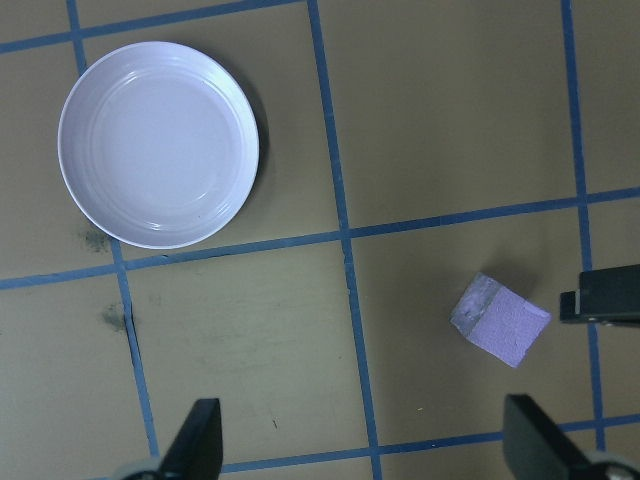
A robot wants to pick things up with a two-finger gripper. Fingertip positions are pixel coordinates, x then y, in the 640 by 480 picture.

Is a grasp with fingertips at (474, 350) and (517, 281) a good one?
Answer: Yes

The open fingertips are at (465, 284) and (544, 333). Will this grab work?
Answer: Yes

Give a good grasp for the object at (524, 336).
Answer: [[479, 355], [513, 276]]

